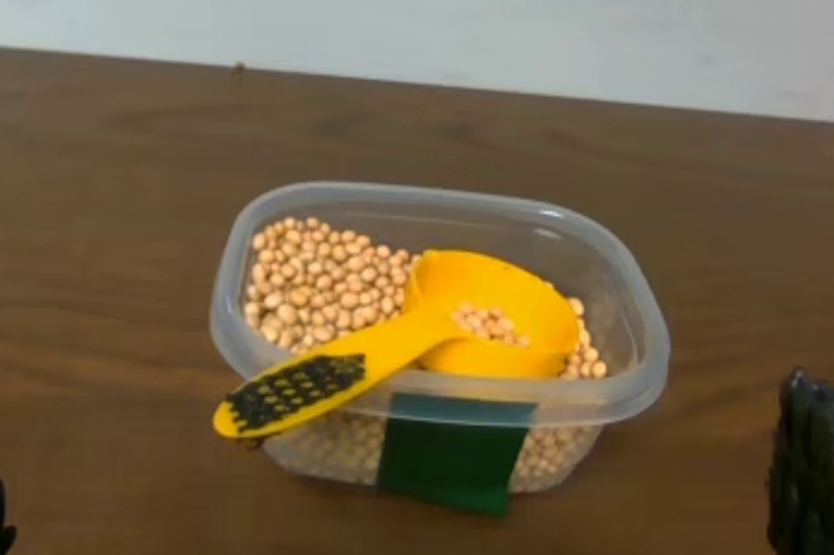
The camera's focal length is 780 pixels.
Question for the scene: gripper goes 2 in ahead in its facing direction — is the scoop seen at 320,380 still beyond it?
yes

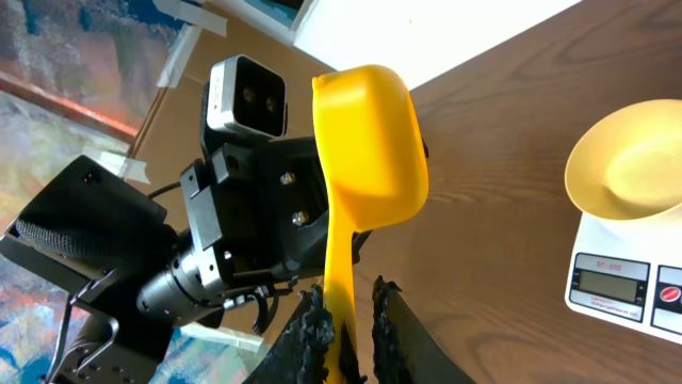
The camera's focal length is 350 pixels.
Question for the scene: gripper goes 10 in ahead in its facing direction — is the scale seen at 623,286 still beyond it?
no

